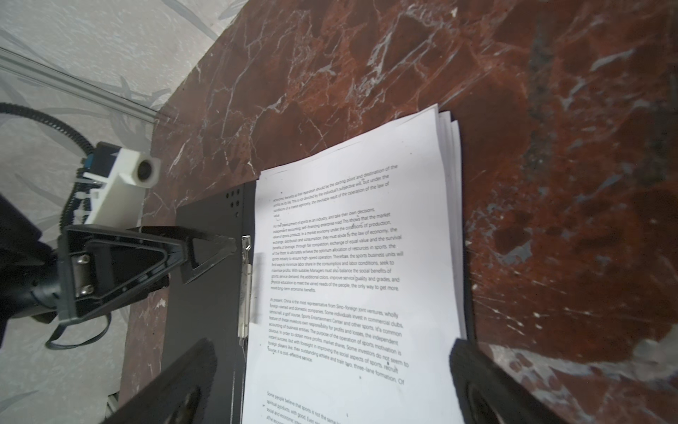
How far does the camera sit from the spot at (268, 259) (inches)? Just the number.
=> 10
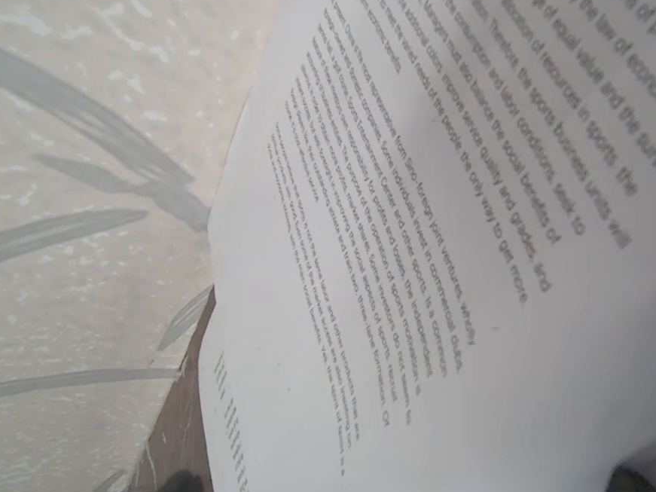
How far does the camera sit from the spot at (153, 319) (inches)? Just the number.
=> 16
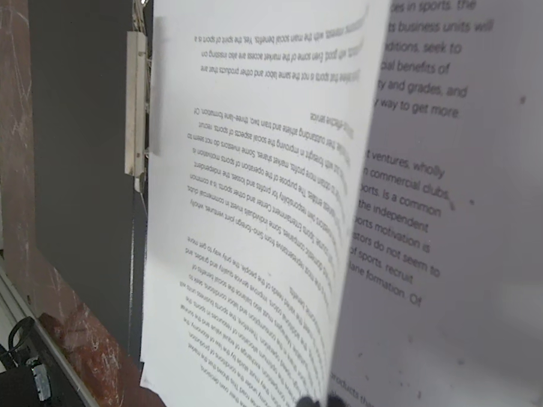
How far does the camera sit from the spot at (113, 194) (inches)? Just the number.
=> 12
